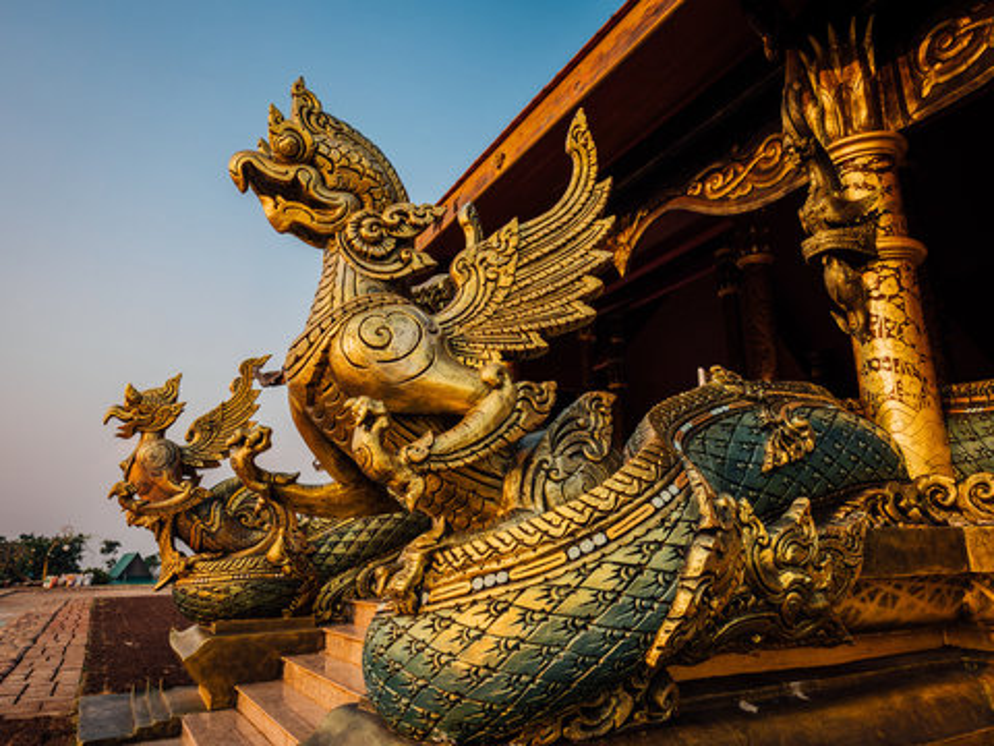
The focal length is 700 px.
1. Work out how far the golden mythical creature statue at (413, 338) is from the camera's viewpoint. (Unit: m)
The distance between the lens and the golden mythical creature statue at (413, 338) is 2.52 m.
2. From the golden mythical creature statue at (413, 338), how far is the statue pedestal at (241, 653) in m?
The vector from the golden mythical creature statue at (413, 338) to the statue pedestal at (241, 653) has a length of 2.88 m.
